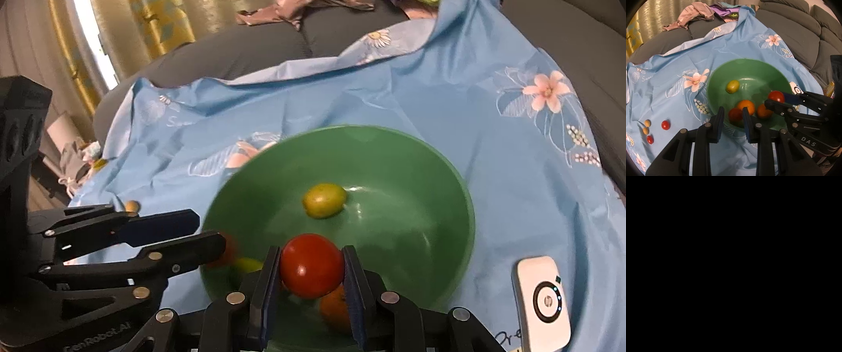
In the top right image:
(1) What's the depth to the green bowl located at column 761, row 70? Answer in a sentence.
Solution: From where the picture was taken, the green bowl located at column 761, row 70 is about 24.9 centimeters away.
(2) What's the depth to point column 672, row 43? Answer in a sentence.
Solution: From where the picture was taken, point column 672, row 43 is about 33.9 centimeters away.
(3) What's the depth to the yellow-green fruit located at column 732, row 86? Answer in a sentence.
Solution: From where the picture was taken, the yellow-green fruit located at column 732, row 86 is about 23.7 centimeters away.
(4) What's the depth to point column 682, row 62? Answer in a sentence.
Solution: From where the picture was taken, point column 682, row 62 is about 35.1 centimeters away.
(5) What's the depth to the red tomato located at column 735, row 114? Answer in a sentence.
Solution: From where the picture was taken, the red tomato located at column 735, row 114 is about 16.6 centimeters away.
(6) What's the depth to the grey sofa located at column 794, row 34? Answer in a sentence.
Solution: From where the picture was taken, the grey sofa located at column 794, row 34 is about 41.4 centimeters away.
